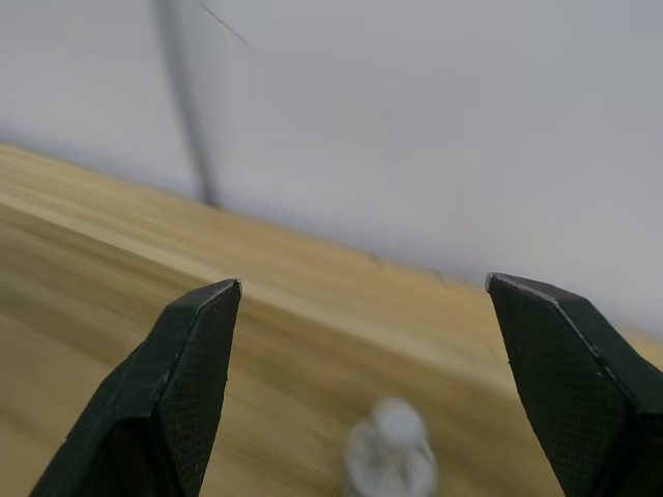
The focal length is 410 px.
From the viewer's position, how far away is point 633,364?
6.0cm

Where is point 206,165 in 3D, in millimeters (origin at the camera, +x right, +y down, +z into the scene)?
(-77, -53, 252)

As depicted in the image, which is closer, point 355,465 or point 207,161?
point 355,465

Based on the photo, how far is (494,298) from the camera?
93 millimetres

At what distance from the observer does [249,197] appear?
0.252 m

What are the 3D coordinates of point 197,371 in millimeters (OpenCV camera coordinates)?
(-22, 20, 68)

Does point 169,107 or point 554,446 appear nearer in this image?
point 554,446

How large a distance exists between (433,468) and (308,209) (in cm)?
15.7

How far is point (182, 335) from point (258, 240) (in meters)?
0.132

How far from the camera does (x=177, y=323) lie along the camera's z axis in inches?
2.78

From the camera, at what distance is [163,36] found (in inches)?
8.29

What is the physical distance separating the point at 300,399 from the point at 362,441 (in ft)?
0.072

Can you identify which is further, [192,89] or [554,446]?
[192,89]

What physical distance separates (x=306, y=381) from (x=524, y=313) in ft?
0.242

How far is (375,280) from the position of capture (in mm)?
179

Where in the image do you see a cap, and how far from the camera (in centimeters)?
[388,456], 10.8 centimeters

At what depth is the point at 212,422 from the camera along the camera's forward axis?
76 millimetres

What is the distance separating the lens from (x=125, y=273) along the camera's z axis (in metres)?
0.171
